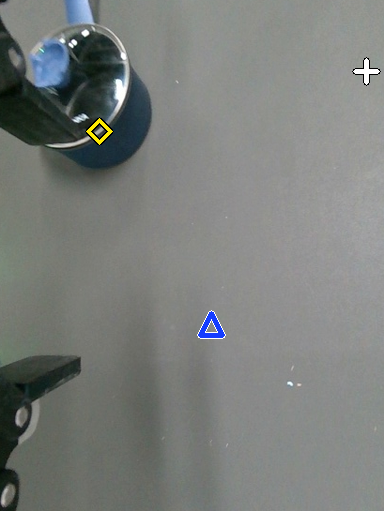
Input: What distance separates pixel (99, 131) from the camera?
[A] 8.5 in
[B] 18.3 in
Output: B
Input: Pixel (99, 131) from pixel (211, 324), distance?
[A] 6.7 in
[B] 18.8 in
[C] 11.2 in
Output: C
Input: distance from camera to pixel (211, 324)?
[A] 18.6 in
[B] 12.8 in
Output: A
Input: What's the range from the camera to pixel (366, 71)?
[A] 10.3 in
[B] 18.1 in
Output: B
